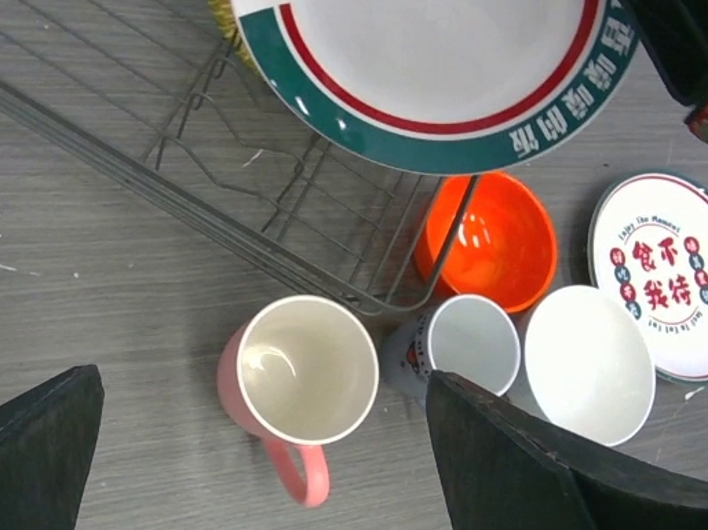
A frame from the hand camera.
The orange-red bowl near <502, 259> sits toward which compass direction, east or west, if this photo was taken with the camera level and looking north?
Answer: East.
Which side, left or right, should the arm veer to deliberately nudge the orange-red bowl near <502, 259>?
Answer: Right.
